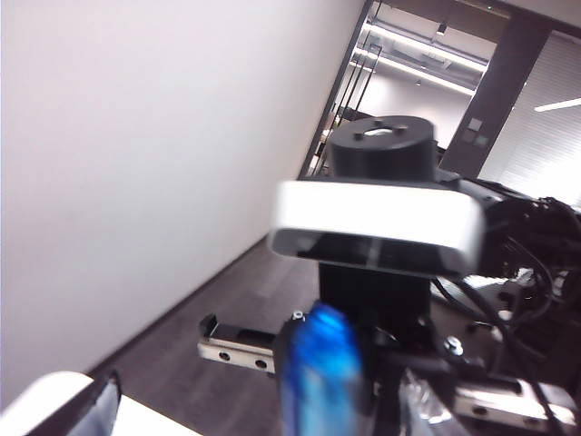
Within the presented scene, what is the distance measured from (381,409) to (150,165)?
3.690ft

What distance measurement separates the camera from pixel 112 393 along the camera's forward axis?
3.69 inches

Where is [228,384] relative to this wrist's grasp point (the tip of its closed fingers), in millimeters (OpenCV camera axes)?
(-275, 636, 1589)

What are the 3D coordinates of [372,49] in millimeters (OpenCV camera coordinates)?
(655, -1494, 3644)

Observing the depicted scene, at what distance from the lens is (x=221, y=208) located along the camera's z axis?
5.807 ft

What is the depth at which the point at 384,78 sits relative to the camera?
3.655 meters

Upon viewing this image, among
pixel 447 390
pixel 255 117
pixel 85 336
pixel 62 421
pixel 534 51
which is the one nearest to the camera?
pixel 62 421

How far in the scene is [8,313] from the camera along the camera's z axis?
924mm

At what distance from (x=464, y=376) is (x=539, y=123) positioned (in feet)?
12.067

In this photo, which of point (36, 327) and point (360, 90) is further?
point (360, 90)

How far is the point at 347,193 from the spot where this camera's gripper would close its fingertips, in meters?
0.072

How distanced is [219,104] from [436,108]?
2.709 metres

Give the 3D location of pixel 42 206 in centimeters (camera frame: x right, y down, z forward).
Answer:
(-54.1, -2.6, 87.5)

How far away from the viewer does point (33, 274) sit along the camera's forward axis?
0.944 m

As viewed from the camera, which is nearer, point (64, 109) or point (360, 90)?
point (64, 109)

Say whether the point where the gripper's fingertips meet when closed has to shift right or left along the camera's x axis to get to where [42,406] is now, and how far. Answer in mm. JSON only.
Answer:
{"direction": "left", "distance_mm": 350}

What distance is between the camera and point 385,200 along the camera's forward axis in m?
0.139

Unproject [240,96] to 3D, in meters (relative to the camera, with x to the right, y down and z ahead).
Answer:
(-0.212, -0.447, 1.506)

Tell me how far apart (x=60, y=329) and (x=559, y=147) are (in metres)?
3.508

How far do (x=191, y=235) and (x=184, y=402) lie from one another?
0.618m

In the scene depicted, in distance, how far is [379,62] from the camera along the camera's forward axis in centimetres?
365.3

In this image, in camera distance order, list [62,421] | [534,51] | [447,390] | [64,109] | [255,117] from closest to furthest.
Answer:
[62,421], [447,390], [64,109], [255,117], [534,51]

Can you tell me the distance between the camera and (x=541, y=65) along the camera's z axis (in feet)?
10.555

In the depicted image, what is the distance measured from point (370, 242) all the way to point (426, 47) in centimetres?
384.1

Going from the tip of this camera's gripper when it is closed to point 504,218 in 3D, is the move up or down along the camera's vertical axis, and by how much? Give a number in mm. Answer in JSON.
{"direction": "up", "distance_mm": 38}

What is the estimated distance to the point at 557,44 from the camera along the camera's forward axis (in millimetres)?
3168

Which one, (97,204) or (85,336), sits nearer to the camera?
(97,204)
